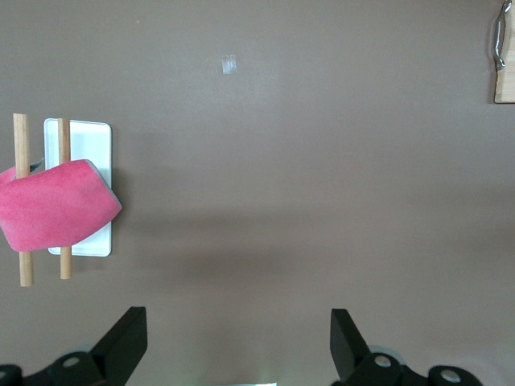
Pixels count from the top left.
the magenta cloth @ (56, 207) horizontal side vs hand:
Left
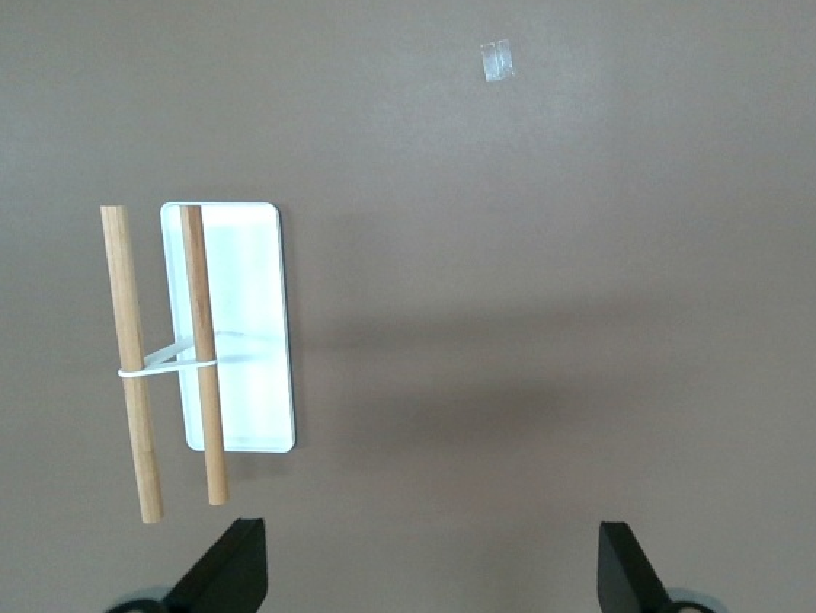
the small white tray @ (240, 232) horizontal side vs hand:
Left
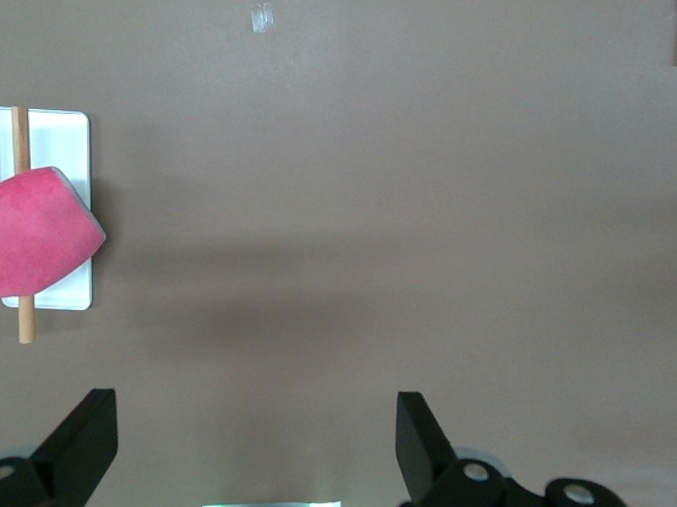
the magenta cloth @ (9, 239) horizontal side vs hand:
Left
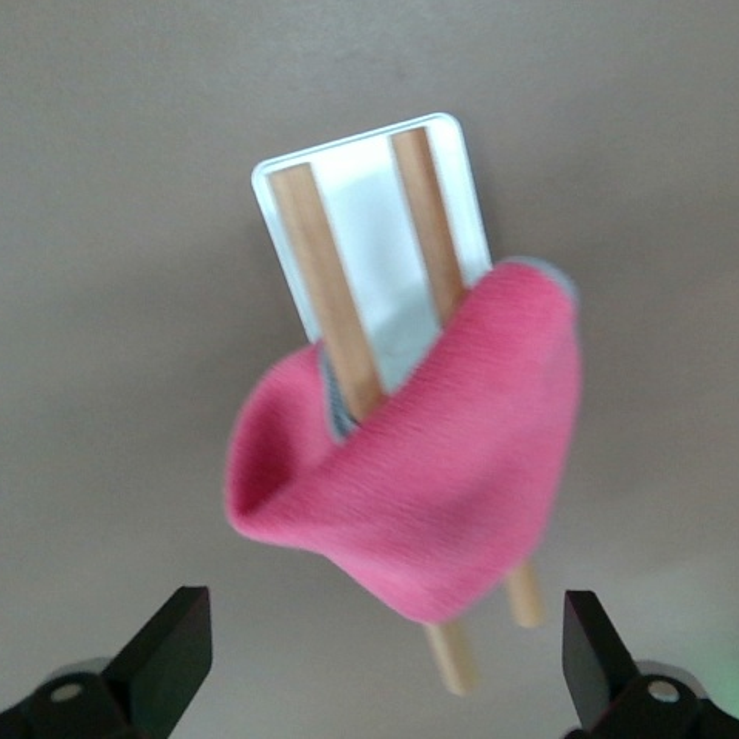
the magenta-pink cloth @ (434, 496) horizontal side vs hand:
Right
